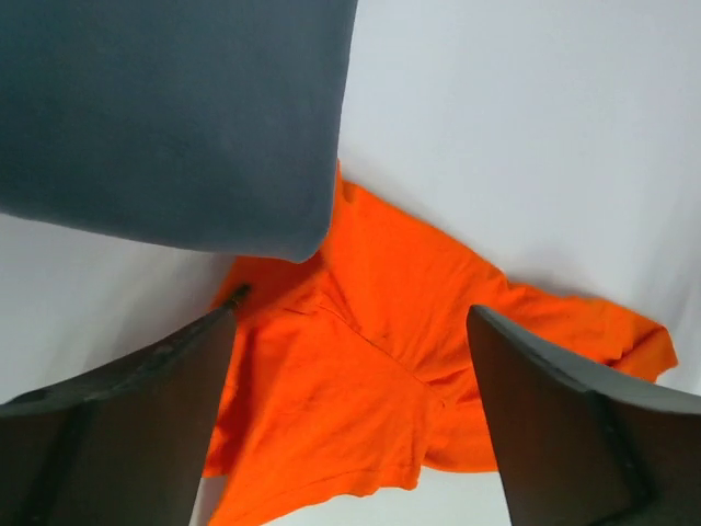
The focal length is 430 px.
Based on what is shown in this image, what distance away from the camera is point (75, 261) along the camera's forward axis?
0.20 m

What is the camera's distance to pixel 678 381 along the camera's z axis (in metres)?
0.57

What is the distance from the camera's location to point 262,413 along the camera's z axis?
25.2 cm

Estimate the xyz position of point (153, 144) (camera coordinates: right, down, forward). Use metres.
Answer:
(-0.058, -0.035, 0.123)

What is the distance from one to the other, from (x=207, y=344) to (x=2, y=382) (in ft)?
0.47

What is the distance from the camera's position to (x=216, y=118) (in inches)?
5.13

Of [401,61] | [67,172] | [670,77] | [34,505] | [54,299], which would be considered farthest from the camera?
[670,77]

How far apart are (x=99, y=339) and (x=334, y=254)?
0.420 ft

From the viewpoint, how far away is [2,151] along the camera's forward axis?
0.11 meters

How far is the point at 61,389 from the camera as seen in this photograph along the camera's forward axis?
0.260 feet

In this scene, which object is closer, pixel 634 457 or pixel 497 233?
pixel 634 457

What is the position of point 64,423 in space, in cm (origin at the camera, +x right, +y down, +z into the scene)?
(-4.3, 2.3, 6.3)

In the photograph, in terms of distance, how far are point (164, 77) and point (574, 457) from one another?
5.45 inches

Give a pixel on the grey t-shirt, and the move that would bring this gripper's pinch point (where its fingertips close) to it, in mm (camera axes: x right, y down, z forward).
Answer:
(165, 110), offset (-53, -63, -26)

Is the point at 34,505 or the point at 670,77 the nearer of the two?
the point at 34,505

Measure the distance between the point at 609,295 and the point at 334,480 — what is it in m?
0.34

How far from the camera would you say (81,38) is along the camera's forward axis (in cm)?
11.1

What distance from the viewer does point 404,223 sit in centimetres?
28.2

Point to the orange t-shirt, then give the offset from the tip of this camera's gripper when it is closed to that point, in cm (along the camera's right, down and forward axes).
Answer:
(372, 363), offset (1.5, 4.8, 14.3)
